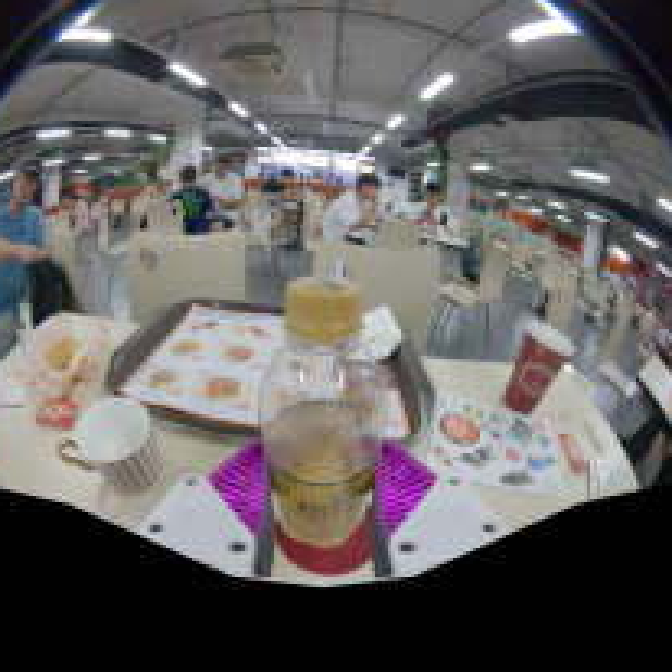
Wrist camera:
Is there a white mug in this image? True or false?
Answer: True.
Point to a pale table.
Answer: x=530, y=504
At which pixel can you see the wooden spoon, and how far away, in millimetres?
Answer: There isn't a wooden spoon in this view.
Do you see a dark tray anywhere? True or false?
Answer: True.
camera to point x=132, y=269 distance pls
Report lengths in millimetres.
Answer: 599 millimeters.
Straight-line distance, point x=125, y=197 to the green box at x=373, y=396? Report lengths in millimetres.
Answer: No green box in view, so I can't say.
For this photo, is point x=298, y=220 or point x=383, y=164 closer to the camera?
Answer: Point x=298, y=220.
